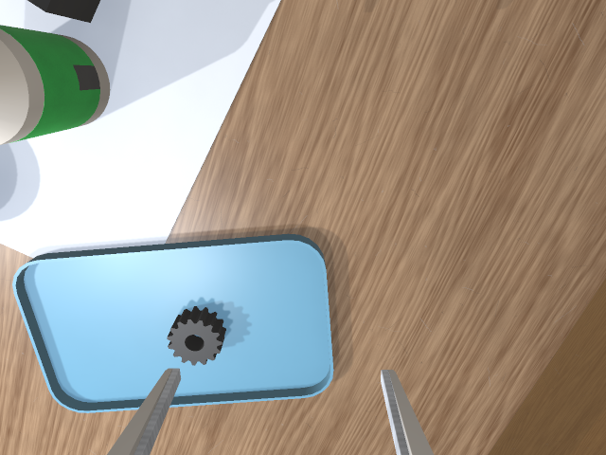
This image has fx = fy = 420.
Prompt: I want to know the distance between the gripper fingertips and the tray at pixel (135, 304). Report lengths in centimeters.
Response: 24.8

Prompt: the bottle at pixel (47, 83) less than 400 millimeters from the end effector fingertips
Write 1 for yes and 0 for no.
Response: 1

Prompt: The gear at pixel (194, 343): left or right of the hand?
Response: left

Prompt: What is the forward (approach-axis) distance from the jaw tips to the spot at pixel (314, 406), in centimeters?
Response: 19.4

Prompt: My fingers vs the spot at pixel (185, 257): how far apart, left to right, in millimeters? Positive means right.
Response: -89

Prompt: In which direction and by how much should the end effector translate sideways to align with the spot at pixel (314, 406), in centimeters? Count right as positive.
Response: 1.4

